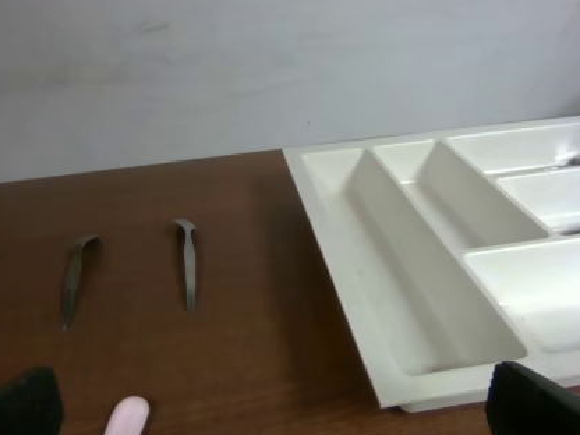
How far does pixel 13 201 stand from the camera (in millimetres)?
532

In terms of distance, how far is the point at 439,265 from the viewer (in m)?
0.343

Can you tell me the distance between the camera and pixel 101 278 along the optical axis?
39.9 centimetres

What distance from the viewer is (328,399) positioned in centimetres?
28.3

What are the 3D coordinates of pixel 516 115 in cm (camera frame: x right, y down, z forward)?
(32.9, -14.9, 66.7)

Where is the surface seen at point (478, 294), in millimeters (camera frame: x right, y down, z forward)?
(123, 51, 297)

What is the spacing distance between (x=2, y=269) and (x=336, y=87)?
44.1 centimetres

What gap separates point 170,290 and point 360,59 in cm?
38.9

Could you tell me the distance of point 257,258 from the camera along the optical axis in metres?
0.413

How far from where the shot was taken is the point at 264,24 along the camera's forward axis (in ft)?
1.807

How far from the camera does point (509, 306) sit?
0.347 m

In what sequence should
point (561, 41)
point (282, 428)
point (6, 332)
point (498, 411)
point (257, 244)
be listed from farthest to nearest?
point (561, 41) → point (257, 244) → point (6, 332) → point (282, 428) → point (498, 411)

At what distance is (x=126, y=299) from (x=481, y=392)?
0.275 m

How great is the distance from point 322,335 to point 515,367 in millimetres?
249

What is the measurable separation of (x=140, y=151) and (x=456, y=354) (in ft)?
1.509

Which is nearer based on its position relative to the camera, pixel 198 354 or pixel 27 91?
pixel 198 354

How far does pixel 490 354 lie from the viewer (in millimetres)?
284

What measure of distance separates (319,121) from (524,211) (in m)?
0.317

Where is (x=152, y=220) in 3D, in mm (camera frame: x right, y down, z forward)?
(-146, 4, 477)

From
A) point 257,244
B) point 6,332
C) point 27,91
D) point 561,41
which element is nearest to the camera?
point 6,332

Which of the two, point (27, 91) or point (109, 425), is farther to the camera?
point (27, 91)

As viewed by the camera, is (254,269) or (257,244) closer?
(254,269)

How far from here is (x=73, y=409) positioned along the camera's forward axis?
28.4cm
